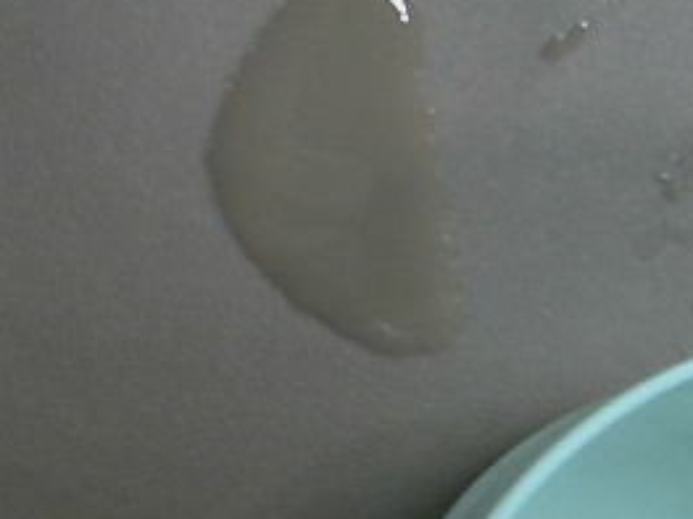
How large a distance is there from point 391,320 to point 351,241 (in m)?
0.013

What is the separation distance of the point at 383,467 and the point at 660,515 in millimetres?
40

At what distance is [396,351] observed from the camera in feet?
0.579

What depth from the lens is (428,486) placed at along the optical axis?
178 mm

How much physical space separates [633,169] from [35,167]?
3.42 inches

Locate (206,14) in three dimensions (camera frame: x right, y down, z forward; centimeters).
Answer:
(-2.0, -3.4, 16.9)

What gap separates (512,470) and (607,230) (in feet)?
0.135

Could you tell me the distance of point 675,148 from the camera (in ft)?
0.607

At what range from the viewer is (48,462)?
0.167 metres

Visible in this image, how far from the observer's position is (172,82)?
0.553 feet

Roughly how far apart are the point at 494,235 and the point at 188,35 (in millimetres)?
53

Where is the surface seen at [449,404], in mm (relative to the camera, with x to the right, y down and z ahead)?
(15, 21, 179)

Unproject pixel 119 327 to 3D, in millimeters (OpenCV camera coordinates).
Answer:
(-31, 9, 168)

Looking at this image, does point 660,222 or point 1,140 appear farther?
point 660,222

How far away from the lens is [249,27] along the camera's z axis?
0.171 m

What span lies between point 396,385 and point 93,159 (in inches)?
2.10

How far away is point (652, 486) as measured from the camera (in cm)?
17.8

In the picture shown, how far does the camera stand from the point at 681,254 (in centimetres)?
18.6

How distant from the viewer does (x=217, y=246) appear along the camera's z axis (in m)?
0.171
